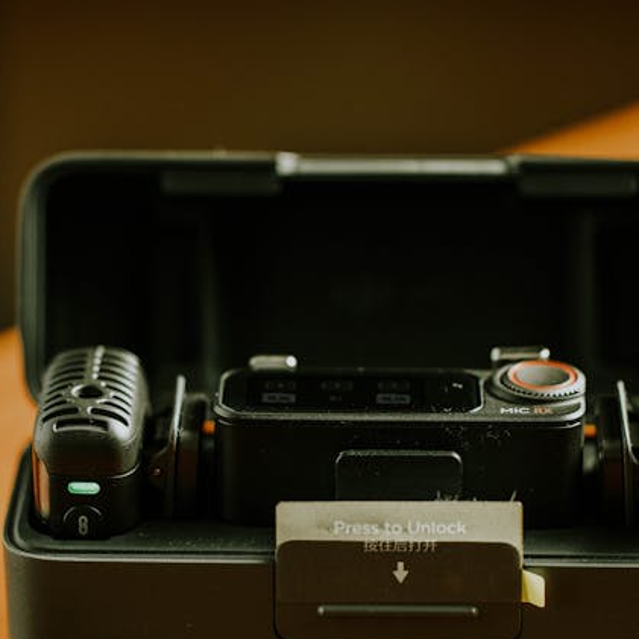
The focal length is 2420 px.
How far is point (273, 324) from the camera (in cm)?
41.7
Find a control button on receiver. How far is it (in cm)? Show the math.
Pixel: (542, 380)
Edges: (497, 377), (585, 383)
Size in the image = √((585 - 497)² + (383 - 377)²) = 88 px
Actual size ≈ 1.3 cm
Distance from the camera = focal length · actual size / size in the image = 2420 · 1.3 / 88 = 35.8 cm
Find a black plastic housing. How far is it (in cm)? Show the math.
Pixel: (469, 434)
Edges: (217, 450), (582, 450)
Size in the image = 582 - 217 = 365 px
Actual size ≈ 5.3 cm
Distance from the camera = focal length · actual size / size in the image = 2420 · 5.3 / 365 = 35.1 cm
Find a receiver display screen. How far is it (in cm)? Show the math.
Pixel: (351, 392)
Edges: (223, 392), (478, 392)
Size in the image = 478 - 223 = 255 px
Actual size ≈ 3.8 cm
Distance from the camera = focal length · actual size / size in the image = 2420 · 3.8 / 255 = 36.1 cm
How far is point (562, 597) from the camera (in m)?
0.34
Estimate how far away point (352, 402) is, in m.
0.35
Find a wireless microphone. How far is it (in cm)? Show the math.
Pixel: (90, 442)
Edges: (82, 536), (99, 345)
Size in the image = √((99 - 82)² + (536 - 345)²) = 192 px
Actual size ≈ 2.8 cm
Distance from the camera = focal length · actual size / size in the image = 2420 · 2.8 / 192 = 35.3 cm
